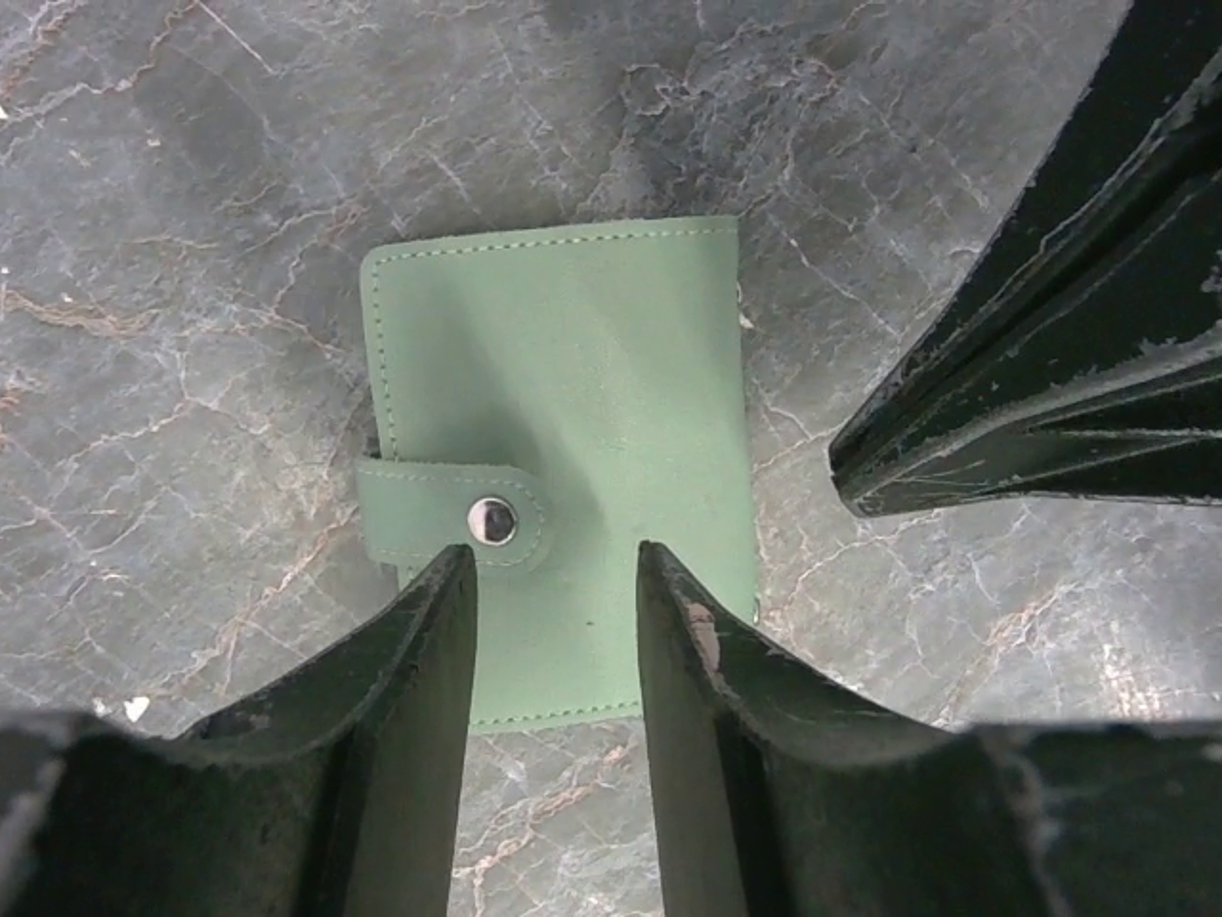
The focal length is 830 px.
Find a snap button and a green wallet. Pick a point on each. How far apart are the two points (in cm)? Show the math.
Snap button: at (493, 520), depth ≈ 16.0 cm
Green wallet: at (554, 335), depth ≈ 16.1 cm
Gap across the image ≈ 3.8 cm
Depth gap = 16.1 - 16.0 = 0.1 cm
Straight-line distance = √(gap across the image² + depth gap²) = √(3.8² + 0.1²) = 3.8 cm
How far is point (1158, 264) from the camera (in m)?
0.09
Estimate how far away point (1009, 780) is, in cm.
3.3
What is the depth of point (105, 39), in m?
0.16
